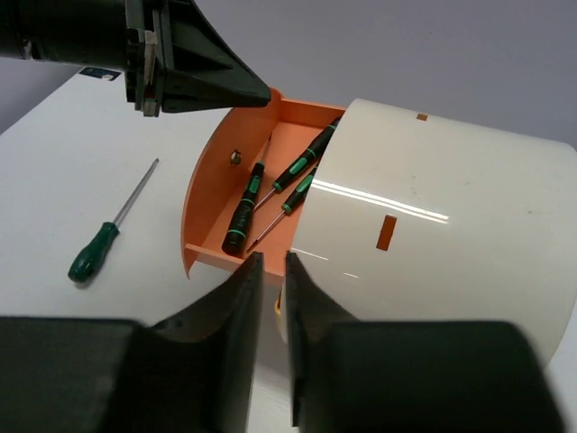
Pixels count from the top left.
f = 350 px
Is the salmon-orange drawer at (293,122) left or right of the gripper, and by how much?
right: 10 millimetres
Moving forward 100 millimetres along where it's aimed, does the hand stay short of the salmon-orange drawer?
yes
